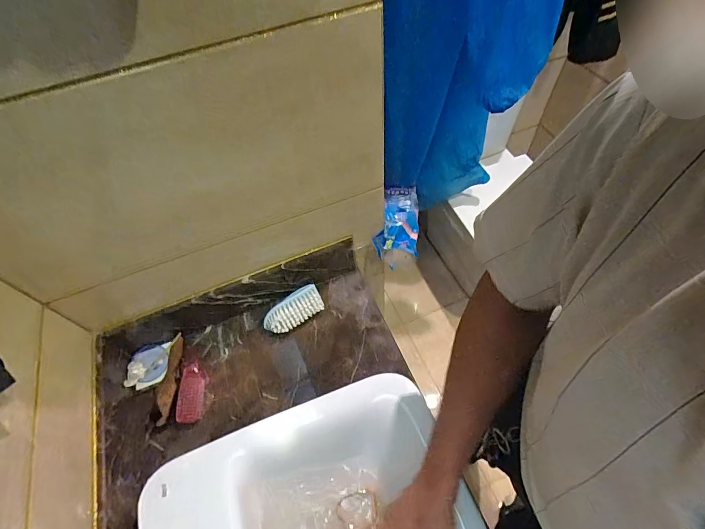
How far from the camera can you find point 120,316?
2.274 ft

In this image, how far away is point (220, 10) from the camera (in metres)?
0.56

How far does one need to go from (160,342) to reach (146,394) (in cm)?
10.3

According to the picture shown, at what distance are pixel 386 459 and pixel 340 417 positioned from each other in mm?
97

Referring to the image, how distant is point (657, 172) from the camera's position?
0.20 meters

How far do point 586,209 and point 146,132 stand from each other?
0.50 meters

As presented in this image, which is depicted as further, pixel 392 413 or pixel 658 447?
pixel 392 413

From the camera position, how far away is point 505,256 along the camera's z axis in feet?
1.22

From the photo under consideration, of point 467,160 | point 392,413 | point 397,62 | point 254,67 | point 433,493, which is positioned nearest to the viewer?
point 433,493

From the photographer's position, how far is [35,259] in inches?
21.42

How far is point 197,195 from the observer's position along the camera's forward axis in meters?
0.58

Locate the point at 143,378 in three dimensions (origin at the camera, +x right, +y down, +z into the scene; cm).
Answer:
(-41.8, 22.8, 74.8)

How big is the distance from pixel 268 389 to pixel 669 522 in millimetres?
631

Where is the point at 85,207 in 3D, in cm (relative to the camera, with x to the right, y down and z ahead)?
(-37.0, -8.0, 51.8)

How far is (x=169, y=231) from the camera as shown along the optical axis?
1.980 feet

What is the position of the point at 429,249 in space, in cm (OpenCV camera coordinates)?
(29.9, -5.9, 144.3)

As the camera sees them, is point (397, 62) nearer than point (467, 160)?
Yes

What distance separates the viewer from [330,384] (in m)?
0.73

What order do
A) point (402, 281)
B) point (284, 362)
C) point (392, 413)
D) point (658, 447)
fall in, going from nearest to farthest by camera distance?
point (658, 447)
point (392, 413)
point (284, 362)
point (402, 281)

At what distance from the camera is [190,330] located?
2.608 ft

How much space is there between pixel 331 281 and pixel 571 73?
1.59 meters

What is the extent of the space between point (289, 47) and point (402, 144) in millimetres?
504

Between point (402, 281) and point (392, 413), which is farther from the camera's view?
point (402, 281)
